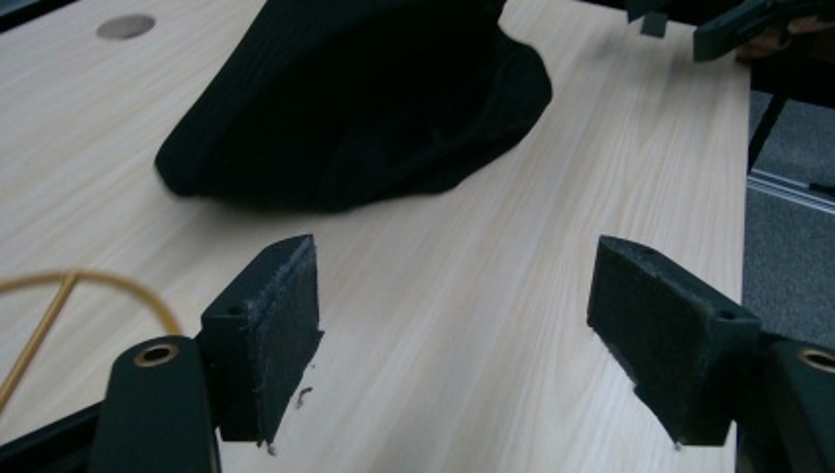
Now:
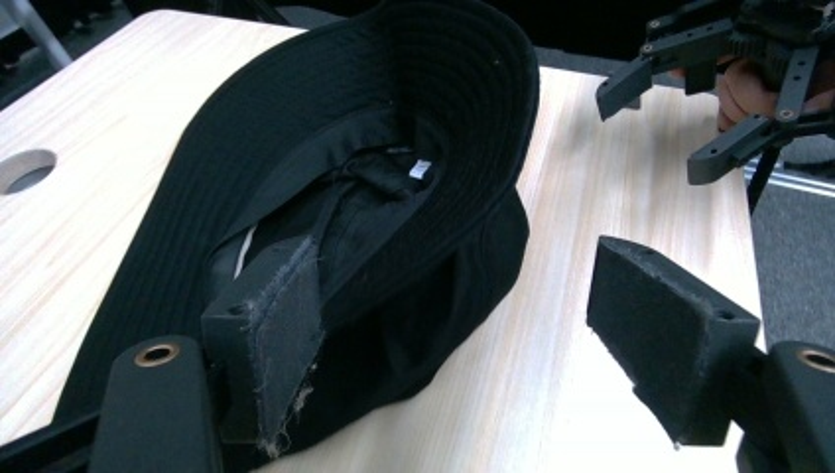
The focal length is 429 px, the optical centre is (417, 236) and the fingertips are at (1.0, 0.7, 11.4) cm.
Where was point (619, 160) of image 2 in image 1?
[639, 71]
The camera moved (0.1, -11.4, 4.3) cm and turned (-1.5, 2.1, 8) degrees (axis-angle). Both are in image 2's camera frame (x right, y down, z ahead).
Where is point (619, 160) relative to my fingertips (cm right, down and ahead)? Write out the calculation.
In image 1: (639, 71)
Lens distortion: small
Without the rotation = (639, 71) rotated by (1.5, -2.1, -8) degrees = (596, 33)
Disparity in y = 33 − 160 = -127 px
Pixels from centre = 33 − 236 = -203 px
Depth = (focal length × move down − pixels from centre × move ahead) ÷ disparity = (429 × (-11.4) − (-203) × 4.3) ÷ (-127) = (-4890.6 − (-872.9)) ÷ (-127) = -4017.7 ÷ (-127) = 31.6 cm
Right of the camera = (x − centre x) × depth ÷ focal length = (619 − 417) × 31.6 ÷ 429 = 14.9 cm
Down from the camera = (y − centre y) × depth ÷ focal length = (160 − 236) × 31.6 ÷ 429 = -5.6 cm
Offset = (right, down, depth) − fingertips = (14.9, -5.6, 31.6) − (1.0, 0.7, 11.4) = (13.9, -6.3, 20.2) cm
Would closing now pinch that exact spot? no
